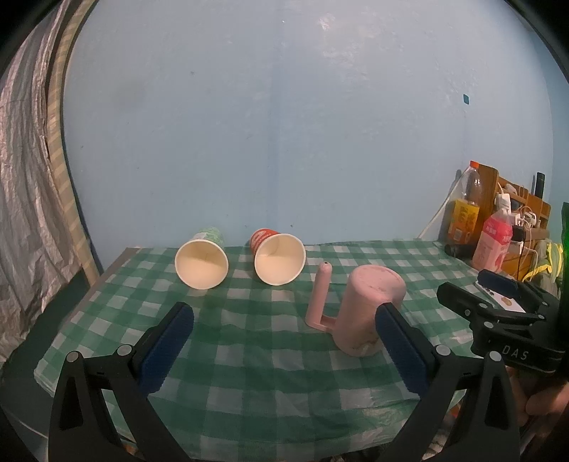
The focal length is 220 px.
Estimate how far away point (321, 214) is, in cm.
48.8
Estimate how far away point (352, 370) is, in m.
0.210
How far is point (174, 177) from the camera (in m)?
0.408
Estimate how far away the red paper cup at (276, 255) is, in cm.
36.5
